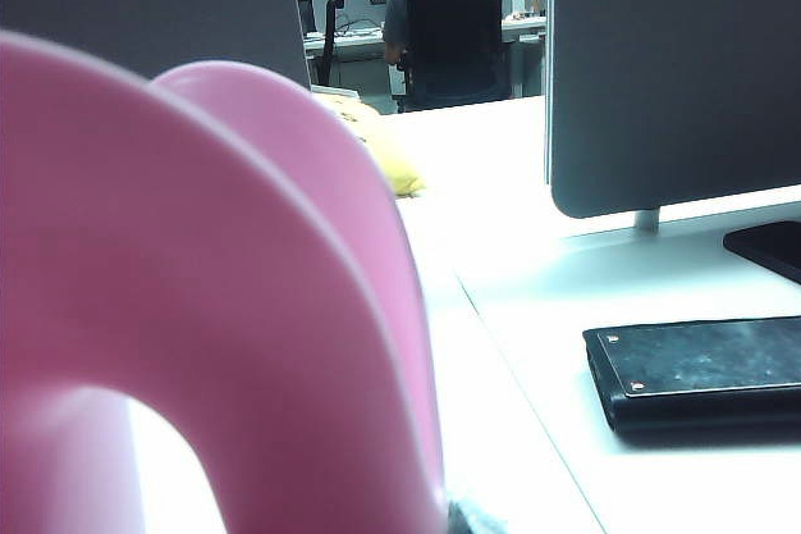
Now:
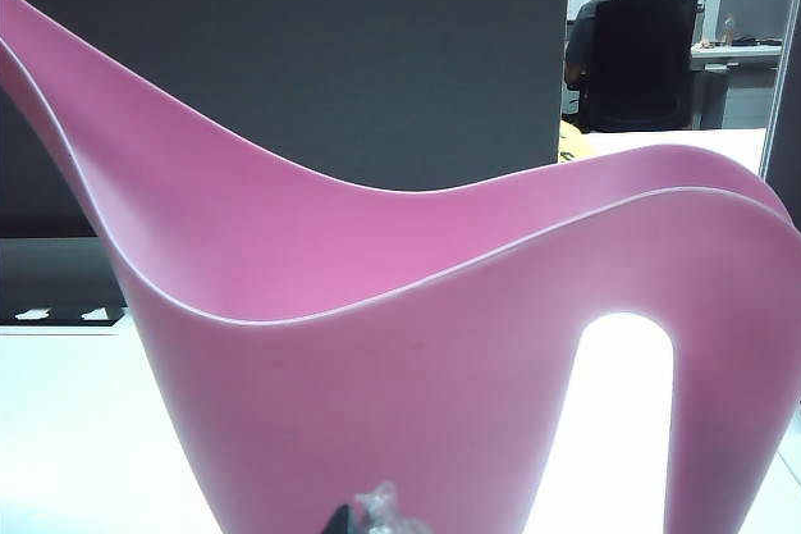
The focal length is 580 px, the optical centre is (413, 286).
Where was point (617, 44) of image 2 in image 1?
[431, 20]
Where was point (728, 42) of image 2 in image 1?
[537, 13]
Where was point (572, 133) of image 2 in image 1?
[366, 115]
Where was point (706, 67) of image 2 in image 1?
[521, 38]
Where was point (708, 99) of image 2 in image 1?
[526, 69]
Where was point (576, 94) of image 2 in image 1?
[402, 74]
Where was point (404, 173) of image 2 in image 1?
hidden
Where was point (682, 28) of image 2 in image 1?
[490, 0]
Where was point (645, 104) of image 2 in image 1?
[467, 78]
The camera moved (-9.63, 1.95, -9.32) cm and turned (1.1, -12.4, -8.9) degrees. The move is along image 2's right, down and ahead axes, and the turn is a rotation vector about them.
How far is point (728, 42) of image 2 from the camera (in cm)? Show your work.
Match in image 1: (537, 13)
Lens distortion: small
With the camera's turn undone = (537, 13) rotated by (-1.1, 12.4, 8.9) degrees = (719, 39)
Shift in x = 719 - 728 = -9 px, too small to triangulate
Depth by eye ~ 334.1 cm
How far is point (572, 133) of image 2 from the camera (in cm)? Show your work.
Match in image 1: (366, 115)
Lens distortion: small
With the camera's turn undone = (366, 115) rotated by (-1.1, 12.4, 8.9) degrees = (518, 130)
Shift in x = 518 - 572 = -54 px
Pixels from centre = 518 - 413 = 105 px
Depth = (focal length * move right - pixels from centre * move ahead) / shift = (580 * (-9.63) - 105 * (-9.32)) / (-54) = (-5585.4 - (-978.6)) / (-54) = -4606.8 / (-54) = 85.3 cm
